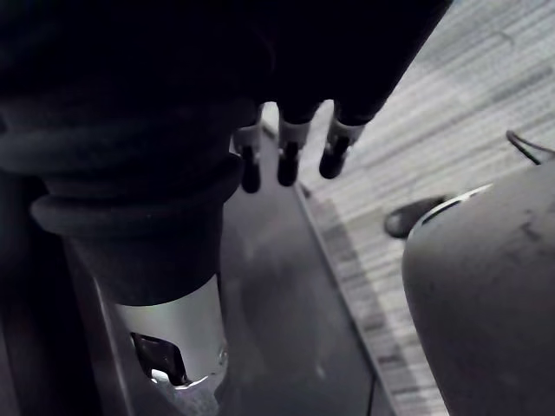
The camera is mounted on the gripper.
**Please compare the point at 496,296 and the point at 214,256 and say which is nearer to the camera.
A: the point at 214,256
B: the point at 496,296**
A: the point at 214,256

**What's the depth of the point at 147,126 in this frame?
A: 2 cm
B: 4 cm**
B: 4 cm

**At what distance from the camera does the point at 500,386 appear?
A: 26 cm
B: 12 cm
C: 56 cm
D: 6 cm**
B: 12 cm

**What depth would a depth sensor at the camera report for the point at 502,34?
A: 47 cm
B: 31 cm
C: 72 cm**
A: 47 cm

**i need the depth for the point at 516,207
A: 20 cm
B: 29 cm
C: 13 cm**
C: 13 cm

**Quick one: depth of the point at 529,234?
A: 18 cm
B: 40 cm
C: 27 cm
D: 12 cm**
D: 12 cm

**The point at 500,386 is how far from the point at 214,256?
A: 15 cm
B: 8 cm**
A: 15 cm

